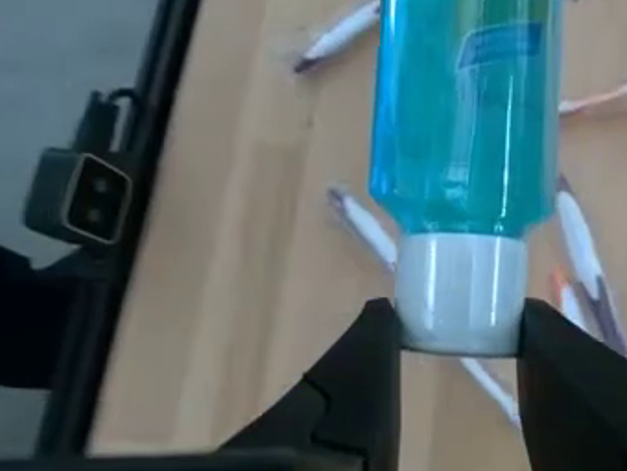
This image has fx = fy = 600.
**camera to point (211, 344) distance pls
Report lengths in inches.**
The camera is 13.7 inches from point (211, 344).

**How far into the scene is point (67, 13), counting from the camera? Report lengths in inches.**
Depth: 59.9 inches.

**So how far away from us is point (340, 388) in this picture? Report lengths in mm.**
Point (340, 388) sits about 72 millimetres away.

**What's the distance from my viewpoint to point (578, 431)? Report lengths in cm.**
The camera is 7.0 centimetres from point (578, 431).

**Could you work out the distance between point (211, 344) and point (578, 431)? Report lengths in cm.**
About 29.4 centimetres, straight-line.

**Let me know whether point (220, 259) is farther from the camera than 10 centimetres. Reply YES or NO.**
YES

